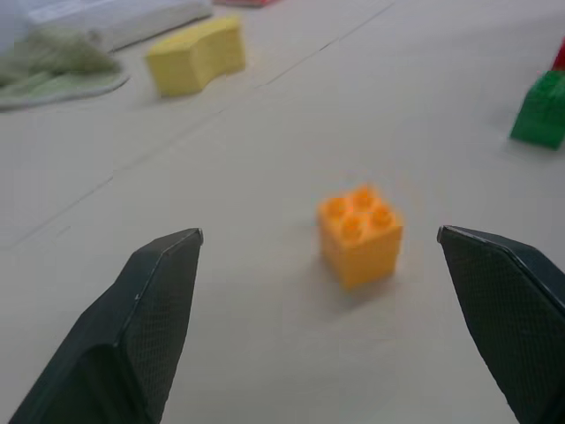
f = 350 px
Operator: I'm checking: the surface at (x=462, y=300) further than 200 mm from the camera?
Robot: No.
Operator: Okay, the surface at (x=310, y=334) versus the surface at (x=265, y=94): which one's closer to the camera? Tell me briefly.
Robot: It looks like the surface at (x=310, y=334) is nearer.
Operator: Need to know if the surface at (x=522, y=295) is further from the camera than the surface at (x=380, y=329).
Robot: No.
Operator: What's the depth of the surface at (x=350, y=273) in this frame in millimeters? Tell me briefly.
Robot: I'd estimate 164 mm.
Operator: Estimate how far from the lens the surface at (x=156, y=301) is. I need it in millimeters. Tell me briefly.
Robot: Close to 67 mm.
